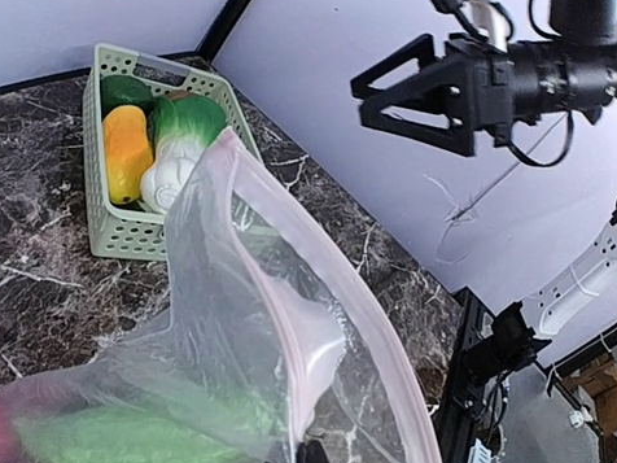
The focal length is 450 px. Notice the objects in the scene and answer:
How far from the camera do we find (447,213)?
822 mm

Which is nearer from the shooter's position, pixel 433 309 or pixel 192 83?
pixel 192 83

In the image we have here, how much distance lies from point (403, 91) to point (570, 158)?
0.579 m

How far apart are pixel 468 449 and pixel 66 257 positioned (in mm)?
572

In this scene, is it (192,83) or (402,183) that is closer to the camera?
(192,83)

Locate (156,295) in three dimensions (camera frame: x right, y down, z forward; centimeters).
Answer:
(-15.4, 6.5, 43.1)

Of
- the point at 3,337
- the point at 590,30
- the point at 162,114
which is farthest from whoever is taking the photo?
the point at 162,114

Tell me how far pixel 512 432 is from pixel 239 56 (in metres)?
0.878

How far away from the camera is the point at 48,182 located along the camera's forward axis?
0.425 metres

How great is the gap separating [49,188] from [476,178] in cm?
68.5

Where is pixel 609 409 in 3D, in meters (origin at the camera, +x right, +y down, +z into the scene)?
(2.268, 1.330, 2.629)

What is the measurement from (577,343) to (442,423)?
0.447m

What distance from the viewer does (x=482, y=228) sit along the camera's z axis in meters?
0.800

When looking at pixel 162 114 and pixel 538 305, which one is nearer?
pixel 162 114

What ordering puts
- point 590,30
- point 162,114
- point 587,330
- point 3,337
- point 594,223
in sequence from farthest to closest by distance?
1. point 587,330
2. point 594,223
3. point 162,114
4. point 3,337
5. point 590,30

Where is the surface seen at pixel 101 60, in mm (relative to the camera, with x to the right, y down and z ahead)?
(-267, -222, 505)

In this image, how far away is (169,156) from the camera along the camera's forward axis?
1.272 feet

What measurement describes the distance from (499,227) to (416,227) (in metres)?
0.164

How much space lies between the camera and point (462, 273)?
0.851 meters

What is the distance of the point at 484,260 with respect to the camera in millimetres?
821

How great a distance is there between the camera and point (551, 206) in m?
0.728

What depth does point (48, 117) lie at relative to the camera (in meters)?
0.476

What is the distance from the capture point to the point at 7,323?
311 millimetres
